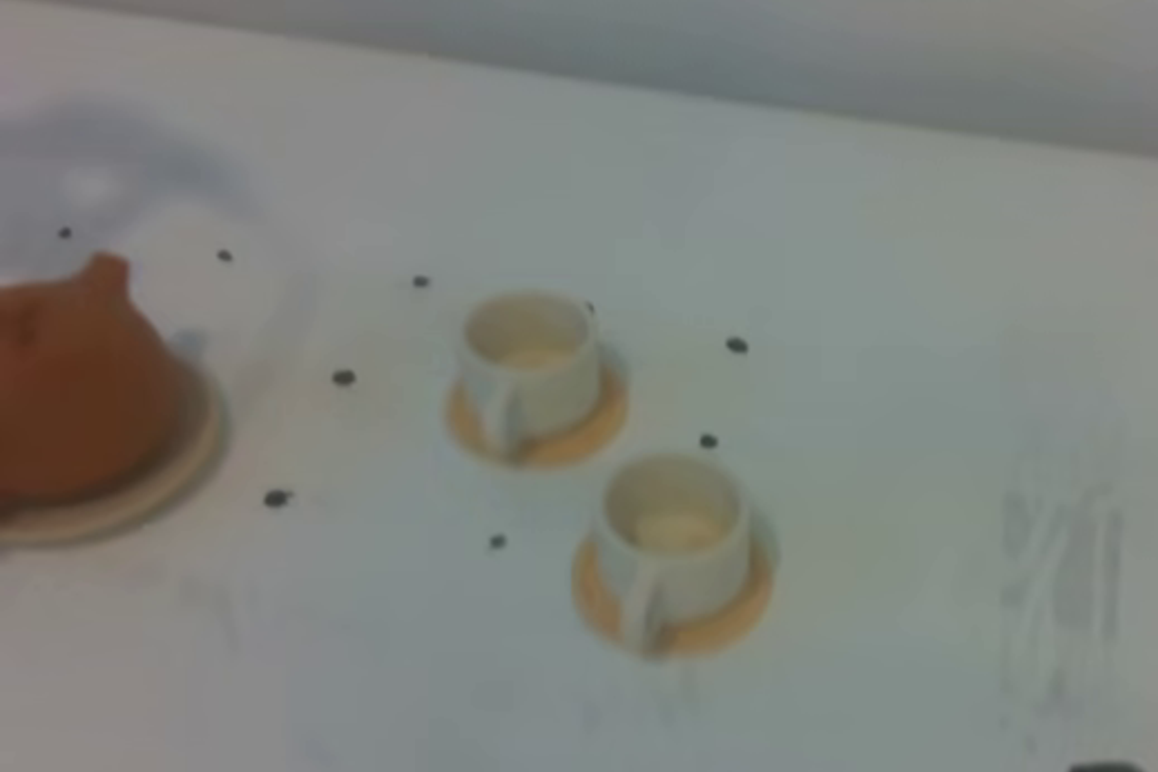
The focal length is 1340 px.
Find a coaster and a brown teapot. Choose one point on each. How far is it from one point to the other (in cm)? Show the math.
Coaster: at (706, 634), depth ≈ 45.4 cm
Brown teapot: at (92, 387), depth ≈ 46.8 cm
Gap in the image plane ≈ 22.8 cm
Depth gap = 46.8 − 45.4 = 1.4 cm
Straight-line distance = √(gap in the image plane² + depth gap²) = √(22.8² + 1.4²) = 22.8 cm
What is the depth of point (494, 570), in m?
0.482
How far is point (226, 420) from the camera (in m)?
0.539
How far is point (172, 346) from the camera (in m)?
0.570
